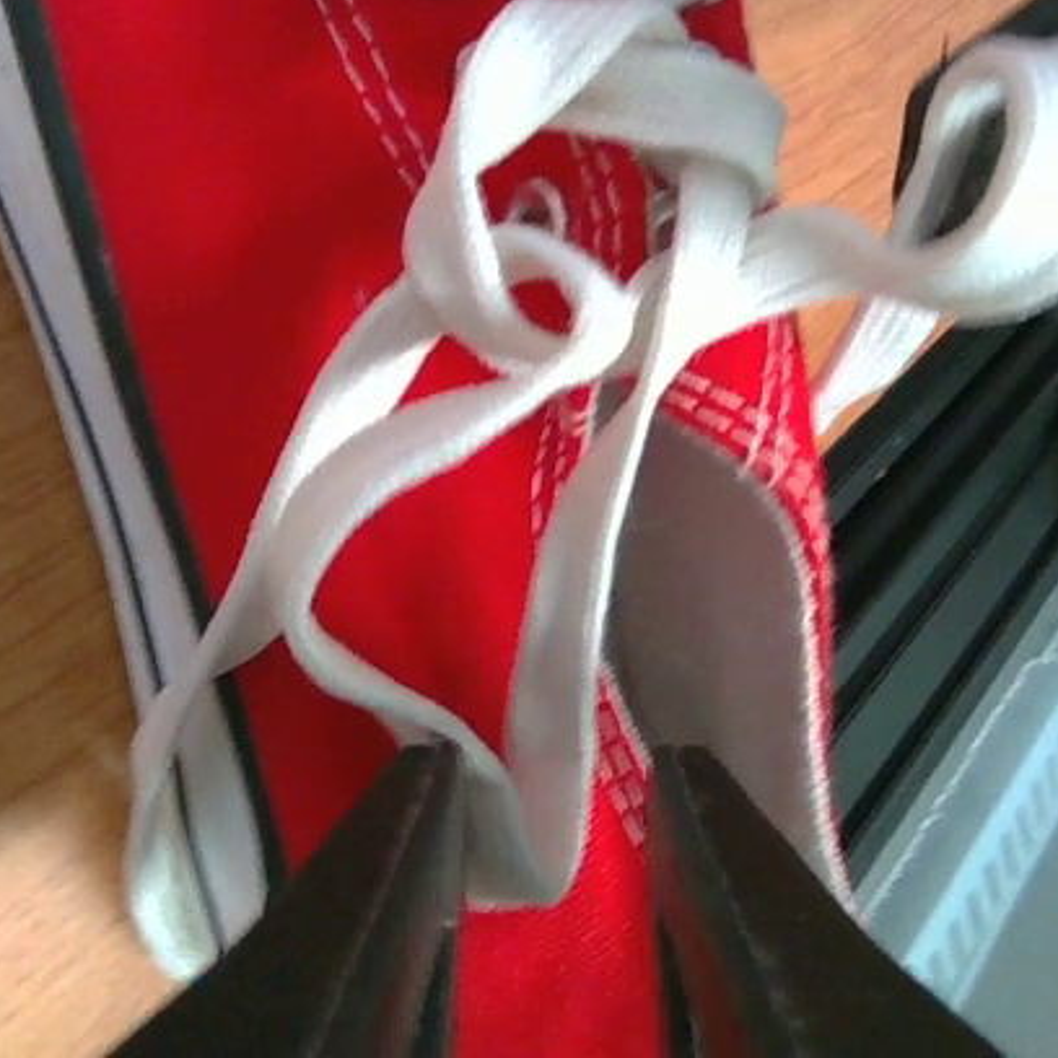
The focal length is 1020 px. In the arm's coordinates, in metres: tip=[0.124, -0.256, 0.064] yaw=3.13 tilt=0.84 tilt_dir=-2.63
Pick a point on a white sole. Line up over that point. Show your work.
White sole: pixel (200, 836)
Going straight down, the gripper lands at: (558, 806)
Error right in the picture ≈ -0.019 m
Error up in the picture ≈ -0.010 m
Picture right, in the arm's axes = (cos(yaw), sin(yaw)) = (cos(3.13), sin(3.13)) = (-1.000, 0.012)
Picture up, in the arm's axes = (-sin(yaw), cos(yaw)) = (-0.012, -1.000)
Move = error right × picture right + error up × picture up = -0.019 × (-1.000, 0.012) + (-0.010) × (-0.012, -1.000) = (0.019, 0.010) m
New position = tip + move = (0.124, -0.256) + (0.019, 0.010) = (0.143, -0.246) m
Distance to move = √(0.019² + 0.010²) = 0.021 m
Lined up before moving (within 0.02 m)? 0.021 ≥ 0.02, so no
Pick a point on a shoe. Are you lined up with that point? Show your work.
Shoe: pixel (366, 123)
Going straight down, the gripper lands at: (558, 806)
Error right in the picture ≈ -0.006 m
Error up in the picture ≈ 0.066 m
Picture right, in the arm's axes = (cos(yaw), sin(yaw)) = (cos(3.13), sin(3.13)) = (-1.000, 0.012)
Picture up, in the arm's axes = (-sin(yaw), cos(yaw)) = (-0.012, -1.000)
Move = error right × picture right + error up × picture up = -0.006 × (-1.000, 0.012) + 0.066 × (-0.012, -1.000) = (0.005, -0.066) m
New position = tip + move = (0.124, -0.256) + (0.005, -0.066) = (0.129, -0.322) m
Distance to move = √(0.005² + (-0.066)²) = 0.066 m
Lined up (within 0.02 m)? 0.066 ≥ 0.02, so no
